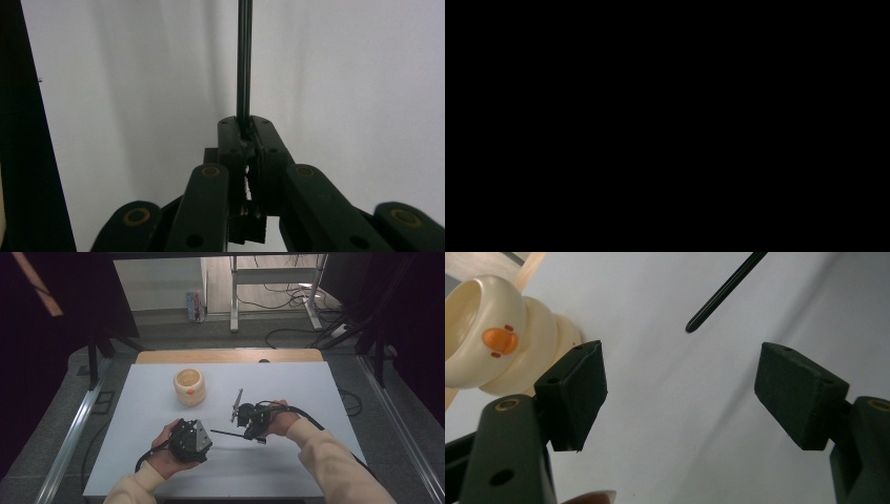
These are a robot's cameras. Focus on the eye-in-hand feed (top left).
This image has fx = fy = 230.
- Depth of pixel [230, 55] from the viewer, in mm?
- Pixel [230, 55] sits about 162 millimetres away.
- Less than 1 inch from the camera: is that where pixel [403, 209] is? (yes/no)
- no
